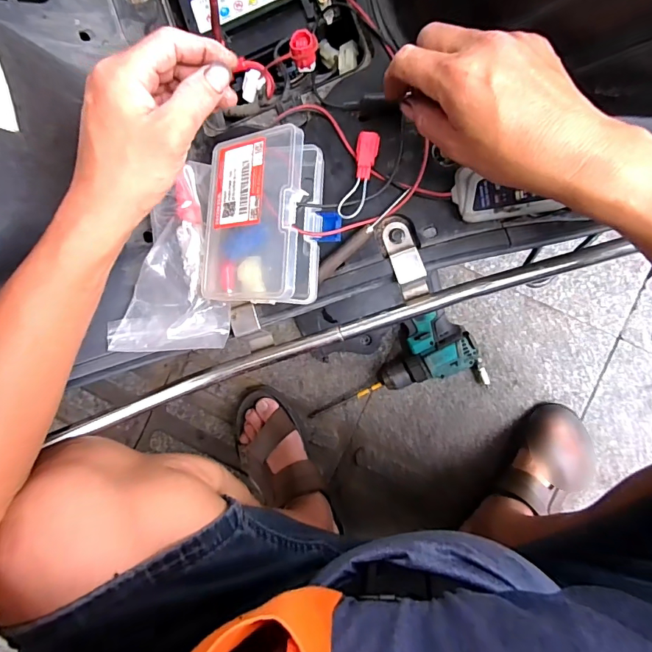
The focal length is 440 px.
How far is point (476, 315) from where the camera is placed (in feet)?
2.23

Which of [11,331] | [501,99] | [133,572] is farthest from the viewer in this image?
[133,572]

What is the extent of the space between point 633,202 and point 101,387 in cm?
72.6

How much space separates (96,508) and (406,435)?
1.594 feet

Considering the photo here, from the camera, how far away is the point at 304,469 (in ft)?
2.12

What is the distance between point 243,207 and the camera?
0.34 m

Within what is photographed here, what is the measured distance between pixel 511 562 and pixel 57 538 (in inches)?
12.92

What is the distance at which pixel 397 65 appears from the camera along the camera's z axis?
0.855 ft

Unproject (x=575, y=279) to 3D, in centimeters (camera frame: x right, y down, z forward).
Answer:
(37.9, -7.5, 66.9)

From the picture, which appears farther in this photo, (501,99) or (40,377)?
(40,377)

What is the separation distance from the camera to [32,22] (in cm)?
36.2

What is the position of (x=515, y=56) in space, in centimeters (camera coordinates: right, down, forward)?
(10.6, -15.2, 23.0)

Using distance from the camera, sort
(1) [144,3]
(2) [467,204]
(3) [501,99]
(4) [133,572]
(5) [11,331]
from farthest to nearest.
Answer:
1. (1) [144,3]
2. (2) [467,204]
3. (4) [133,572]
4. (5) [11,331]
5. (3) [501,99]

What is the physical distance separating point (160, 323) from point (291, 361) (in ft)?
1.12

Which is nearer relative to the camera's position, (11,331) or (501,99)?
(501,99)

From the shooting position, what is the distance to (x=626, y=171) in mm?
225

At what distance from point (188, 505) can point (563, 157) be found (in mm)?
345

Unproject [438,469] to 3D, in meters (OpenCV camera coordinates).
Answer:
(0.170, 0.211, 0.703)

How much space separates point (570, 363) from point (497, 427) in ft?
0.48

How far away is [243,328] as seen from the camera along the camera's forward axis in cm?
39.8

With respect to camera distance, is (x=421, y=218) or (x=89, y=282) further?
(x=421, y=218)

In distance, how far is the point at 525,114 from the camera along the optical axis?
0.23 metres

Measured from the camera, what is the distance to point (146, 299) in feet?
1.24
